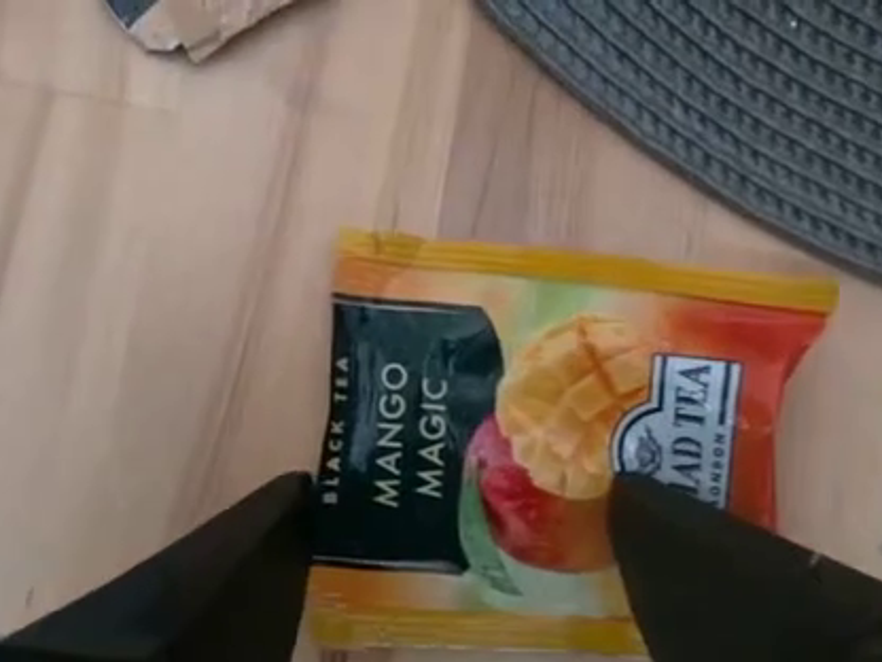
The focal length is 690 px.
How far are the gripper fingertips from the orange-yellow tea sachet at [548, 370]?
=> 1.2 in, roughly.
